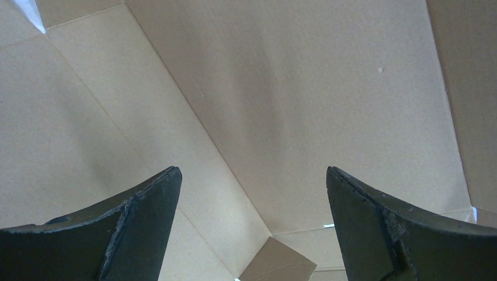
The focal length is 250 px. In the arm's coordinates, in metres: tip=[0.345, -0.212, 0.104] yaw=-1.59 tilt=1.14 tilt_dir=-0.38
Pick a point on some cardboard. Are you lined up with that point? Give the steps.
Cardboard: at (278, 264)
Where the gripper would land if lowered vertically: (188, 174)
Gap right in the picture ≈ 0.093 m
Gap up in the picture ≈ -0.089 m
Picture right, in the arm's axes = (cos(yaw), sin(yaw)) = (cos(-1.59), sin(-1.59)) = (-0.019, -1.000)
Picture up, in the arm's axes = (-sin(yaw), cos(yaw)) = (1.000, -0.019)
Move = gap right * picture right + gap up * picture up = 0.093 * (-0.019, -1.000) + (-0.089) * (1.000, -0.019) = (-0.091, -0.091) m
New position = tip + move = (0.345, -0.212) + (-0.091, -0.091) = (0.254, -0.303) m
Distance to move = sqrt((-0.091)^2 + (-0.091)^2) = 0.129 m
Lined up (within 0.02 m)? 0.129 >= 0.02, so no
